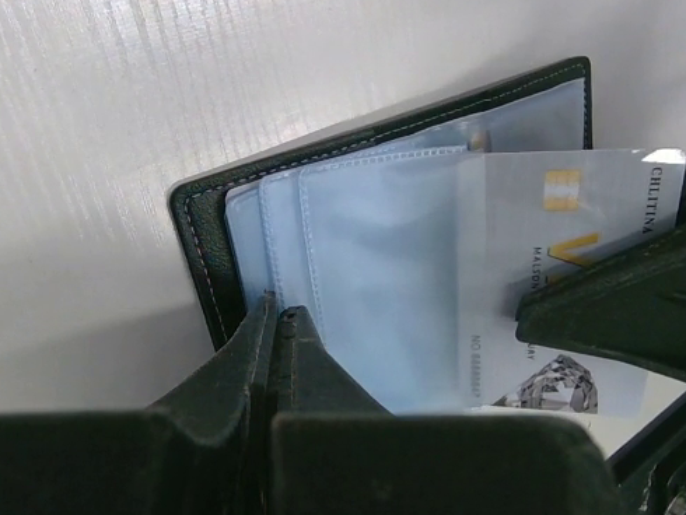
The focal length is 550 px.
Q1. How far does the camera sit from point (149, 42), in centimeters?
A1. 11.9 centimeters.

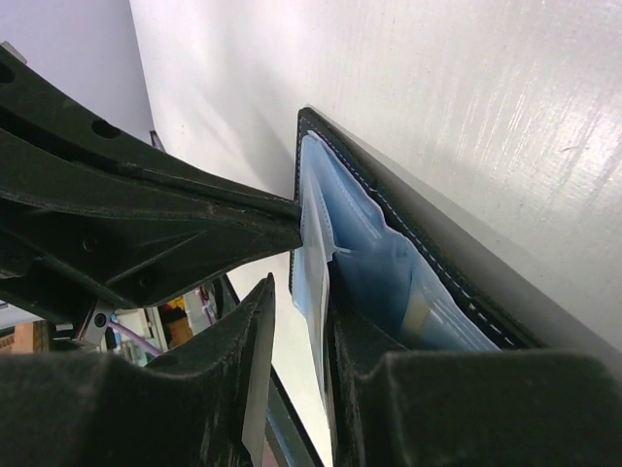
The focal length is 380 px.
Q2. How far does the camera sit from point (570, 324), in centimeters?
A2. 7.2 centimeters.

